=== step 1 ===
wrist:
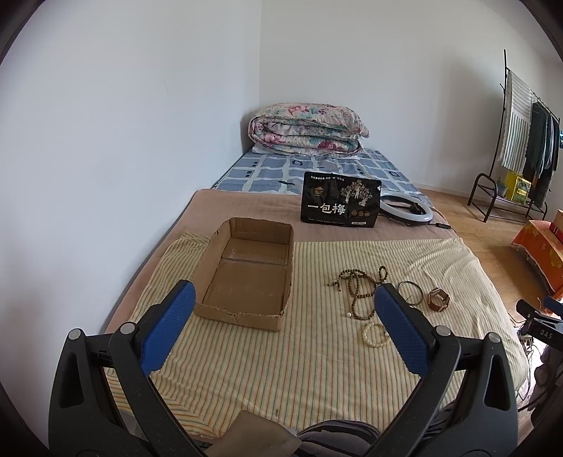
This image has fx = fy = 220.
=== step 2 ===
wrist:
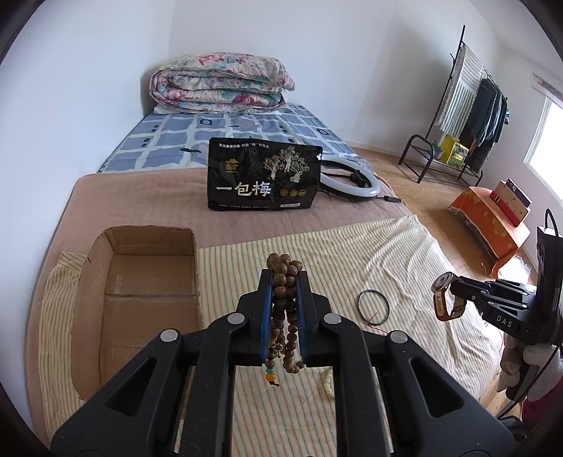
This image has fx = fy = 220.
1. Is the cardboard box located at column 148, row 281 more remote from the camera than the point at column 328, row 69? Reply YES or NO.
NO.
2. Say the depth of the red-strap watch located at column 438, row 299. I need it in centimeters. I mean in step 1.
~38.6 centimetres.
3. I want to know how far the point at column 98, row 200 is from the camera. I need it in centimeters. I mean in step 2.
~37.0 centimetres.
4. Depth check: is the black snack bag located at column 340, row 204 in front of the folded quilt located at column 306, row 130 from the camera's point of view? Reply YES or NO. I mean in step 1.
YES.
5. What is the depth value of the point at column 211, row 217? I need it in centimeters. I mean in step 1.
~65.0 centimetres.
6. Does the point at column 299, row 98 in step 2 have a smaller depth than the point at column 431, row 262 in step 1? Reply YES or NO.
NO.
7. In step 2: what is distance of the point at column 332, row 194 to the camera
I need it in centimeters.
~57.5 centimetres.
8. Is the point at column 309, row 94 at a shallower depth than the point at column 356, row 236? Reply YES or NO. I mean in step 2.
NO.
